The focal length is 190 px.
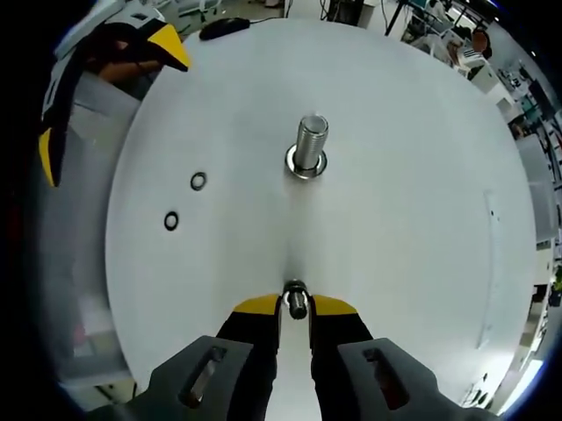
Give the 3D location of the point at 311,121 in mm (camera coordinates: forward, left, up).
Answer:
(105, -15, 58)

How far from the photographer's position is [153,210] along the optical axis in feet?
0.516

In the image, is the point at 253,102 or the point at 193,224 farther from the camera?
the point at 253,102

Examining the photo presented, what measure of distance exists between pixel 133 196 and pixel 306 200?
19.4cm

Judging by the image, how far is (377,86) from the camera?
0.198 m

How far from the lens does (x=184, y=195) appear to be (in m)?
0.161

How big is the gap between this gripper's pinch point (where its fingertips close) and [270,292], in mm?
28

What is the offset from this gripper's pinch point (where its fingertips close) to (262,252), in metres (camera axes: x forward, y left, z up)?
(0.027, 0.025, 0.030)

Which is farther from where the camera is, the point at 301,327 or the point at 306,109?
the point at 306,109

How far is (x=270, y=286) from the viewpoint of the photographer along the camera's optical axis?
5.81 inches

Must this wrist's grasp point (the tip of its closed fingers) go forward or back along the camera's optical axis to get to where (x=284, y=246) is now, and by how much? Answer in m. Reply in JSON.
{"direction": "forward", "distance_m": 0.029}

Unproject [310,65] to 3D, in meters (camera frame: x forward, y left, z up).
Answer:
(0.201, -0.032, 0.213)

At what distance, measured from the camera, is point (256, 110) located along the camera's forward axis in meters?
0.181

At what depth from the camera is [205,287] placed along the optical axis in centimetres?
14.5

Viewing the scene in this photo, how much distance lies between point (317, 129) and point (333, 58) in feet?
0.741

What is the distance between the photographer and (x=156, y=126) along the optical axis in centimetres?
17.8

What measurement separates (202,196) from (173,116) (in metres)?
0.128

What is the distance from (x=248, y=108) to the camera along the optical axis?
18.1 cm

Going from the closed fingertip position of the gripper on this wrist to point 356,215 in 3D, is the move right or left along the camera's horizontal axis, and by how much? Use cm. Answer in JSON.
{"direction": "right", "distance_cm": 5.8}

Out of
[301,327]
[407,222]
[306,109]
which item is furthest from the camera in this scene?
[306,109]

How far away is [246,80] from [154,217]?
0.654 feet

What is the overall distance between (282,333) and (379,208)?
146mm

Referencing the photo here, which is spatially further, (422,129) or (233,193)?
(422,129)

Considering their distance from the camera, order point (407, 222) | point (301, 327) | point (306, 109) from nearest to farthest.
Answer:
point (301, 327), point (407, 222), point (306, 109)

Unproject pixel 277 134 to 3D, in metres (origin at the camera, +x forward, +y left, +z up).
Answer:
(0.175, 0.011, 0.080)

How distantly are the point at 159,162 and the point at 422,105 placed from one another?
0.376 metres

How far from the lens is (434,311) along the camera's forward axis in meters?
0.142
